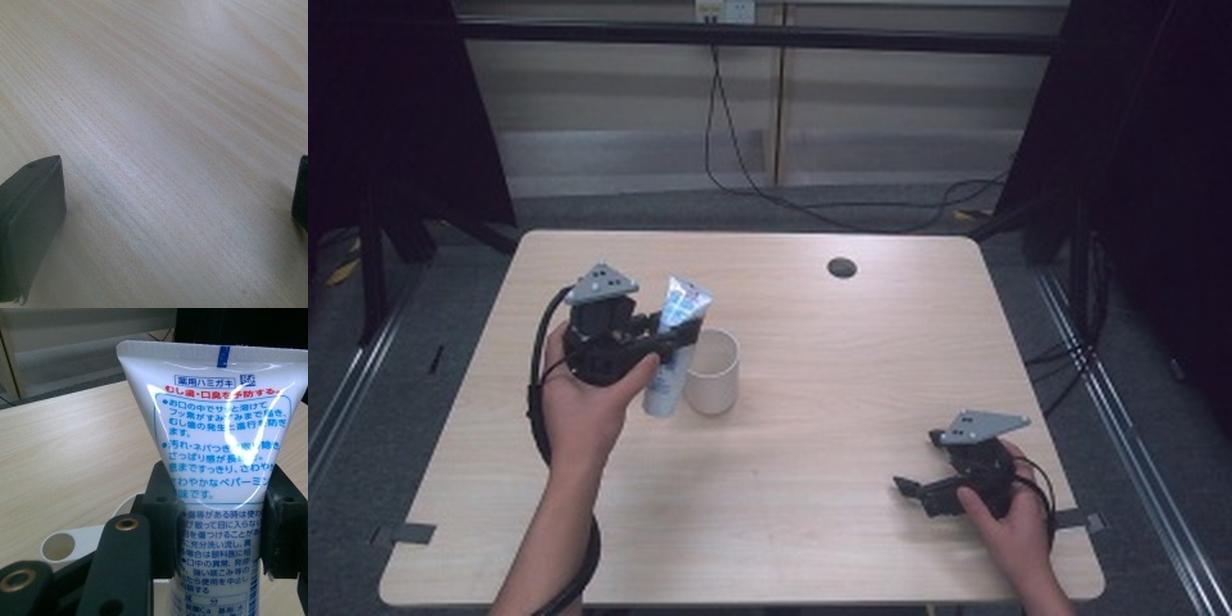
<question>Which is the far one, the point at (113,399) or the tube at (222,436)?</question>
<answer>The point at (113,399) is the more distant one.</answer>
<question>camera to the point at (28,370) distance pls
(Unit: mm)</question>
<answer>Its depth is about 1691 millimetres.</answer>
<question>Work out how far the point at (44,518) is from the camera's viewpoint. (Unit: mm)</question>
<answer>Somewhere near 312 millimetres.</answer>
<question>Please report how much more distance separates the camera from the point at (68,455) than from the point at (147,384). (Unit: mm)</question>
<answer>299 millimetres more distance.</answer>
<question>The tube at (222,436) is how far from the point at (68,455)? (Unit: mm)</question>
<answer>roughly 330 millimetres</answer>
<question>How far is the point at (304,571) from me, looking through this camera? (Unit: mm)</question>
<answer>71 millimetres, roughly.</answer>
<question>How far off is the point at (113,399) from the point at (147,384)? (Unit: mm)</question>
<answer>My estimate is 410 millimetres.</answer>
